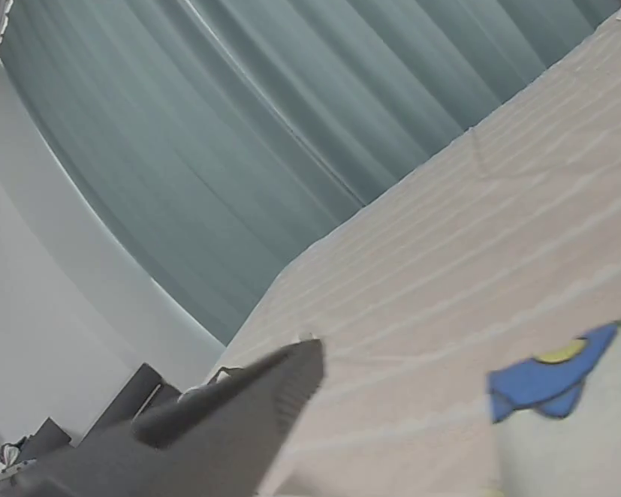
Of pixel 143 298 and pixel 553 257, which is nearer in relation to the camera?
pixel 553 257

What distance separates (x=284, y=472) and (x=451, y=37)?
1.26 metres

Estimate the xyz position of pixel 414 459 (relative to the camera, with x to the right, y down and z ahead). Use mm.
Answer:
(71, 175, 306)

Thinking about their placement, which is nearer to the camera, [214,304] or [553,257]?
[553,257]

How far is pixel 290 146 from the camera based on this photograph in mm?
1672

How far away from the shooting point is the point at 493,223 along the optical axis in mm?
475

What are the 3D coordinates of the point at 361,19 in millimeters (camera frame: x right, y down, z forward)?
(134, -795, 1228)

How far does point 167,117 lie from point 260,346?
1376mm

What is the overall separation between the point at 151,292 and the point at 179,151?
113.9 cm

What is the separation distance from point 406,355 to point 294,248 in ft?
5.21

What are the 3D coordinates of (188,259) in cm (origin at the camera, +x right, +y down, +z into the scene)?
(-72.9, 7.9, 247.9)

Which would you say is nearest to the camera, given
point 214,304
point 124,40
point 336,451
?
point 336,451

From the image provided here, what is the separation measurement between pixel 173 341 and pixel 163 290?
13.57 inches

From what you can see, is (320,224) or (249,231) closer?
(320,224)

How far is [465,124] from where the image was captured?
49.90 inches

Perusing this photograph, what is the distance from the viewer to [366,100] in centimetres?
139.4

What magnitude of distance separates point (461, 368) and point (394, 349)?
137 millimetres

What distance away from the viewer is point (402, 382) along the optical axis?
40.2 cm

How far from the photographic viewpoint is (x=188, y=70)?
1709mm

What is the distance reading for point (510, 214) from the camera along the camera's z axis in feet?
1.48

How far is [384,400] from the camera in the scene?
1.332 ft

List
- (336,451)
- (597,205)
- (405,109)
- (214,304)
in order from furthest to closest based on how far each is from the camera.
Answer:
(214,304) > (405,109) > (336,451) > (597,205)

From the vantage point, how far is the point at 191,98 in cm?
178.8
